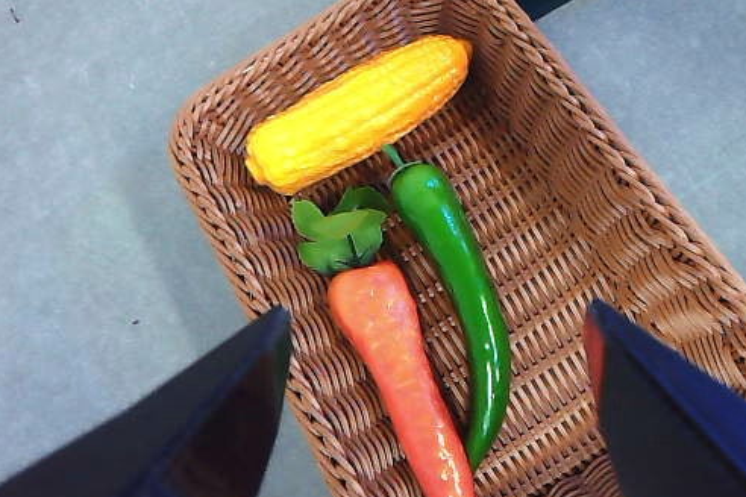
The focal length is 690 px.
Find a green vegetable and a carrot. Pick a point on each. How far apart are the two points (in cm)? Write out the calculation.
Green vegetable: at (426, 202), depth: about 35.3 cm
Carrot: at (373, 306), depth: about 33.5 cm
Difference in the image plane: about 5.6 cm
Depth difference = 35.3 - 33.5 = 1.8 cm
Distance = sqrt(difference in the image plane^2 + depth difference^2) = sqrt(5.6^2 + 1.8^2) = 5.9 cm
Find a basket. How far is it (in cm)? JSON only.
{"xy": [575, 220], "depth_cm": 36.6}
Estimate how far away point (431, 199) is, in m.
0.353
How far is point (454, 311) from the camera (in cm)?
36.4
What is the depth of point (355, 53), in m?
0.396
